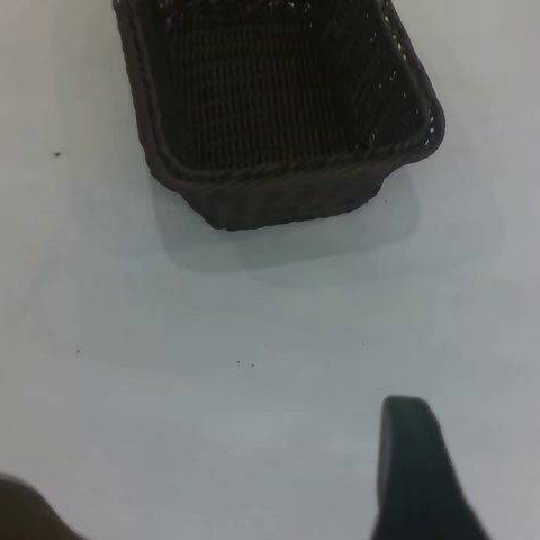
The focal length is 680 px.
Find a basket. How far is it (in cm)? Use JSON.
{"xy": [277, 113], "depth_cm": 56.4}
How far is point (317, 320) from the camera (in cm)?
47.5
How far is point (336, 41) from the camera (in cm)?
57.1
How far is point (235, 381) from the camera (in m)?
0.448
